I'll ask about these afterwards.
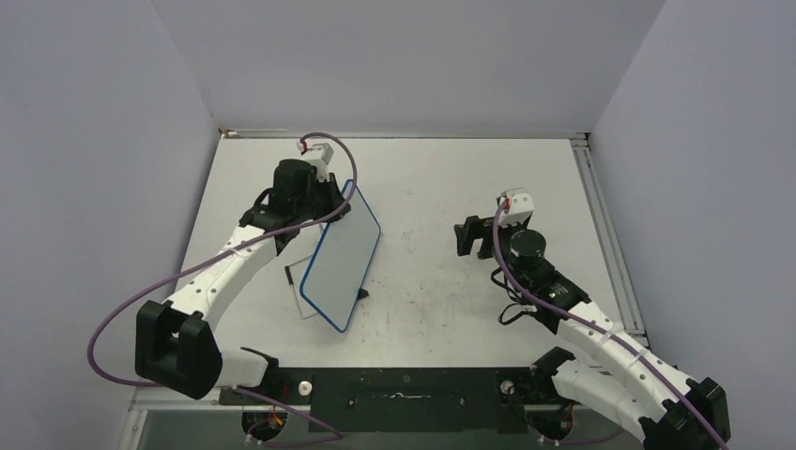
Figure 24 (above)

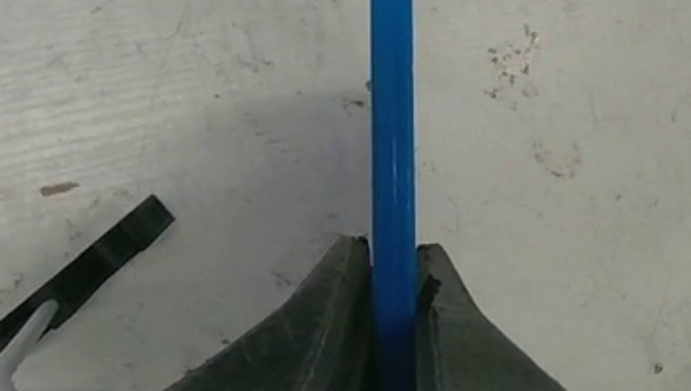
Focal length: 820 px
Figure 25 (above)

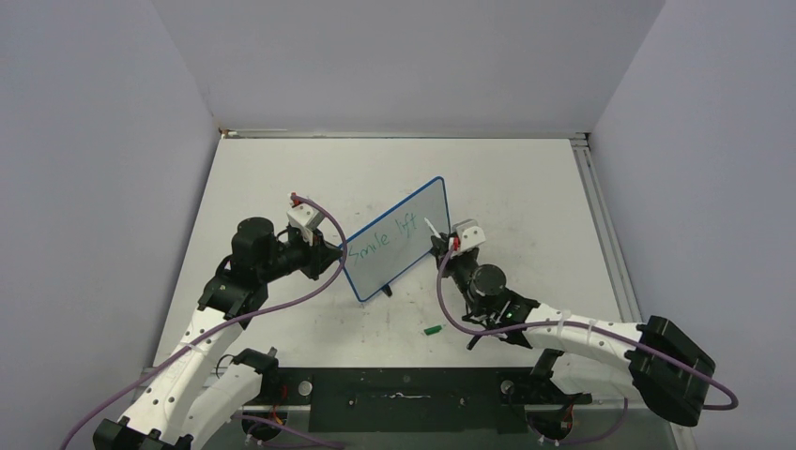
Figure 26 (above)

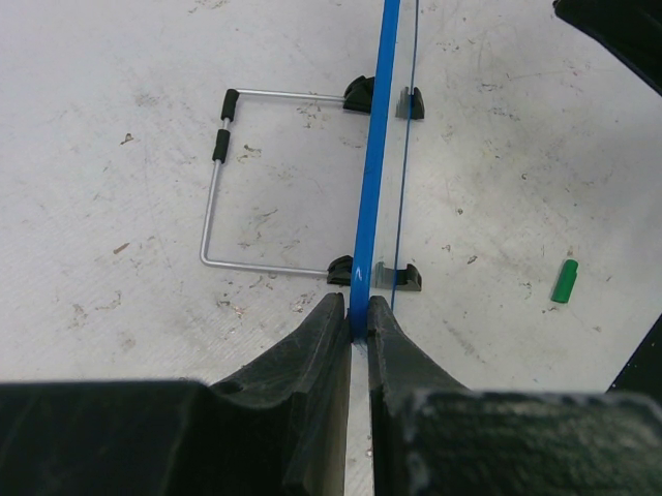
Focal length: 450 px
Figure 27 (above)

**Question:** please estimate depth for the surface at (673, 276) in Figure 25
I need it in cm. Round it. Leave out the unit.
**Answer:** 38

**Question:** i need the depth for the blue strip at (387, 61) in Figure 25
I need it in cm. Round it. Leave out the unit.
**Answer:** 11

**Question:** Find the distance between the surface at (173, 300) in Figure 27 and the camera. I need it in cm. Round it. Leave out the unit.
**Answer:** 34

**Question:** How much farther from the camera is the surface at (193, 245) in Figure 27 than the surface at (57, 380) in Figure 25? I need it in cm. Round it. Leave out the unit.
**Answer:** 5

